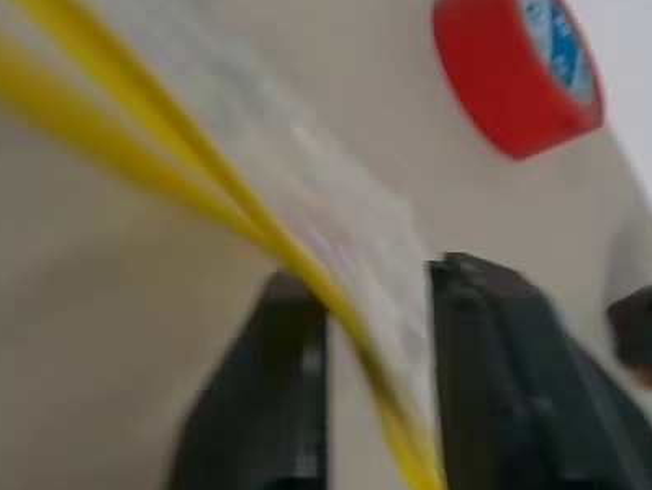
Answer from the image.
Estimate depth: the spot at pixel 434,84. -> 33.5 cm
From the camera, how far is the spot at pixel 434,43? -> 35.1 cm
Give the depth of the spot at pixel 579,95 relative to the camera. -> 35.5 cm
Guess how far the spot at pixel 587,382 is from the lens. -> 6.6 cm
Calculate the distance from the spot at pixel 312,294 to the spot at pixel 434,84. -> 27.6 cm
